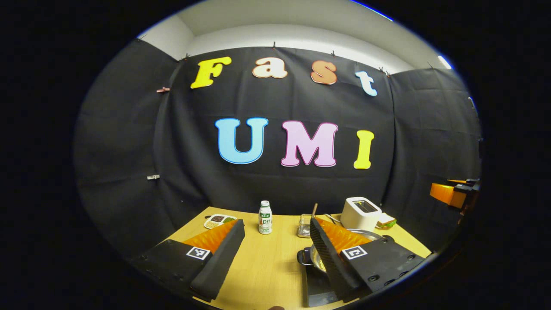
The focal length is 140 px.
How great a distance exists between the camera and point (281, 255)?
417mm

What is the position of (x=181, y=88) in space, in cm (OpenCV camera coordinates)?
(-74.7, -62.0, 76.3)

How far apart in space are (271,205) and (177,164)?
72.2 centimetres

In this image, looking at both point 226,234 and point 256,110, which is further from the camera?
point 256,110

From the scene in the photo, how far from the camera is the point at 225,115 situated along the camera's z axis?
791 mm

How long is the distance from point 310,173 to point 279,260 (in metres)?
0.562

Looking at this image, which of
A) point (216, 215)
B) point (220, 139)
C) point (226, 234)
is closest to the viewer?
point (226, 234)

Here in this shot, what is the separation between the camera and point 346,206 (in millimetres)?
612

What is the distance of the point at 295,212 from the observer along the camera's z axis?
2.641 ft

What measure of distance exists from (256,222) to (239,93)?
0.894 metres

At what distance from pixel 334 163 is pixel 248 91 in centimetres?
73.6

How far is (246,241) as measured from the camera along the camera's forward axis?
0.501 metres

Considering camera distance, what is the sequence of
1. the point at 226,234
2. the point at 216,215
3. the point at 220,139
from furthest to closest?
1. the point at 220,139
2. the point at 216,215
3. the point at 226,234

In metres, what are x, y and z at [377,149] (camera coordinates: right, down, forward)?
(0.704, -0.066, 0.763)

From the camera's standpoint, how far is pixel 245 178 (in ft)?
2.684

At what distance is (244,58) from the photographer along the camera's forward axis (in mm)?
757

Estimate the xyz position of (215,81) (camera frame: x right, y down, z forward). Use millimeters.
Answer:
(-431, -618, 770)

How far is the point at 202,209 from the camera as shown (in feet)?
2.713

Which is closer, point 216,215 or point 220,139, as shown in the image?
point 216,215

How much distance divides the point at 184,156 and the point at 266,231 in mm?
743

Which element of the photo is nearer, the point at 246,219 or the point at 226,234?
the point at 226,234

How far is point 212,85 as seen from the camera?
0.773 m

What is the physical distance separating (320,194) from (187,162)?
89.7 cm
